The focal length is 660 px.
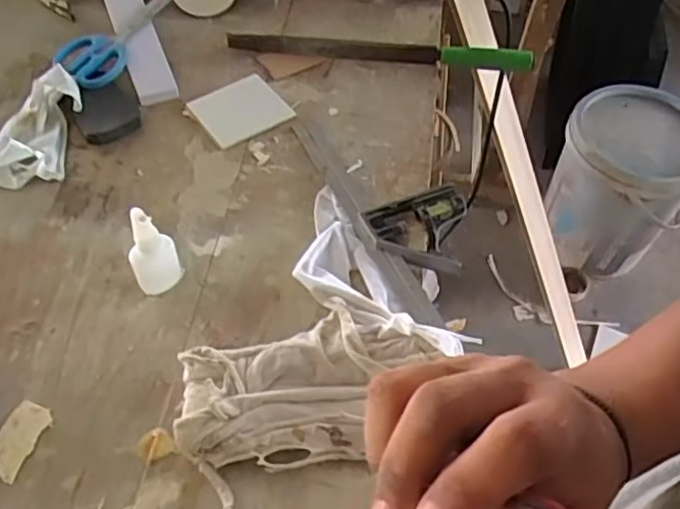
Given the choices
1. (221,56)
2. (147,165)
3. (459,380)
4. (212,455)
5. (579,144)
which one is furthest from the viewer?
(579,144)

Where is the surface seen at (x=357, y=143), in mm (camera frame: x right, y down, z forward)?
(19, -122, 718)

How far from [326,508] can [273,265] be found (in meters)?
0.227

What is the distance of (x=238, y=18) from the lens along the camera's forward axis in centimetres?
84.2

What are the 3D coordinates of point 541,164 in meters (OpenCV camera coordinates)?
(0.572, -0.256, 1.862)

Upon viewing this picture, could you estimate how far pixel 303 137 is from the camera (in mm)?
719

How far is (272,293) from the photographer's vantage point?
598 mm

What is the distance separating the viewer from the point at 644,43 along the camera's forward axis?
1.501 m

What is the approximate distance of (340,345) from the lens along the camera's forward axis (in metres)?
0.527

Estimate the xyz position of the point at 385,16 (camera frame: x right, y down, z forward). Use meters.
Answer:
(0.060, -0.312, 0.862)

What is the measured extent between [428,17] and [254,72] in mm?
250

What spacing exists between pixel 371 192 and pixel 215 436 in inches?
12.01

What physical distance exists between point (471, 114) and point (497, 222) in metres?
0.307

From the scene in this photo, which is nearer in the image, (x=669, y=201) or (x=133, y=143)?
(x=133, y=143)

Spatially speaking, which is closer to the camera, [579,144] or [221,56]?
[221,56]

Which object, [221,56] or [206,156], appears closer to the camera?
[206,156]

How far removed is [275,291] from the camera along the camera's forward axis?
599 millimetres

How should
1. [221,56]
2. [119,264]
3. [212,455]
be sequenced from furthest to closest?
[221,56] > [119,264] > [212,455]

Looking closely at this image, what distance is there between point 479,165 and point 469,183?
6.0 centimetres

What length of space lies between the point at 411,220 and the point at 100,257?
0.301 m

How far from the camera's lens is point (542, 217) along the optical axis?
1211 millimetres

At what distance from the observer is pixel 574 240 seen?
1559 mm

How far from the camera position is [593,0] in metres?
1.312
